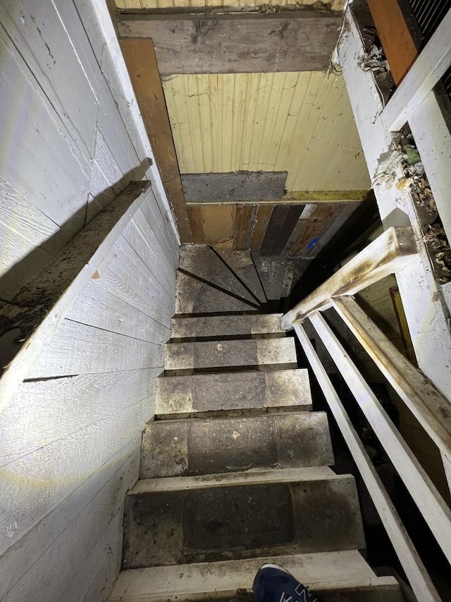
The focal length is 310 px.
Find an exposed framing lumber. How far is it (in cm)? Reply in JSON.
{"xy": [237, 41], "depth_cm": 122.1}
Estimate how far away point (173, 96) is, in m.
1.42
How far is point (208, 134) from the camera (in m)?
1.63
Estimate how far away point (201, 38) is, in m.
1.21
